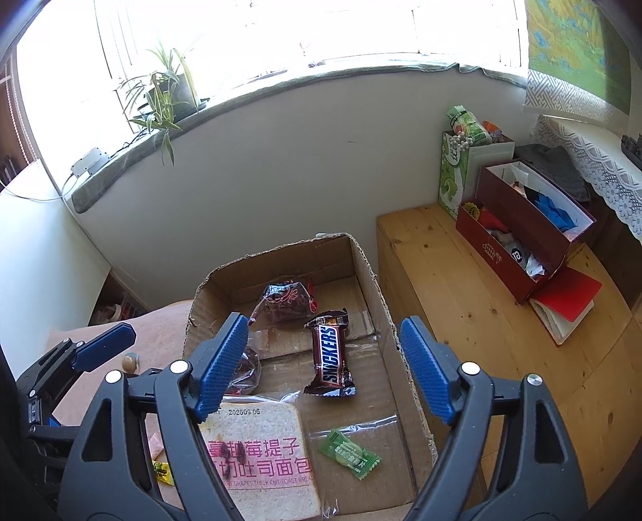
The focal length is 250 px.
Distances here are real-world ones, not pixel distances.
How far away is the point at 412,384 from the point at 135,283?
3.222 feet

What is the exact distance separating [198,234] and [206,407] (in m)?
0.688

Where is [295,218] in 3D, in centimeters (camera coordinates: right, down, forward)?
(-7.6, -9.6, 69.3)

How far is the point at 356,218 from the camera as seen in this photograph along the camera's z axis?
0.731 meters

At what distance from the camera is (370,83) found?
465 millimetres

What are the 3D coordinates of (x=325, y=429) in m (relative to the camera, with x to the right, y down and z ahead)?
(0.002, 0.146, 0.166)

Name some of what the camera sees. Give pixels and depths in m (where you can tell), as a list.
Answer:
- toast bag [261,453]: 0.122 m
- small yellow wrapper [161,472]
- dark fruit packets [288,301]: 0.228 m
- green candy [350,453]: 0.142 m
- cardboard box [371,277]: 0.194 m

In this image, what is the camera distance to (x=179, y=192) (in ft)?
1.846

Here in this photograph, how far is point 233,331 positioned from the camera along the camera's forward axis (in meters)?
0.096

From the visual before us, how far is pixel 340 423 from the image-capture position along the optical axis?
0.551ft

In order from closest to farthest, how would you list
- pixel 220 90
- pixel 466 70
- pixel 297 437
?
pixel 297 437 → pixel 466 70 → pixel 220 90

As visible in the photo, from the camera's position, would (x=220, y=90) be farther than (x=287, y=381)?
Yes

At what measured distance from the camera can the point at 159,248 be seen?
0.663m

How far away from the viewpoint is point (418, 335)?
93 millimetres

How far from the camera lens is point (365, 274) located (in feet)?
0.699

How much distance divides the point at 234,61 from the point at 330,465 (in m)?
1.421

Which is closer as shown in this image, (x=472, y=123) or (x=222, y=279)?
(x=222, y=279)

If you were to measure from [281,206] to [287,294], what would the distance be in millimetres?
465
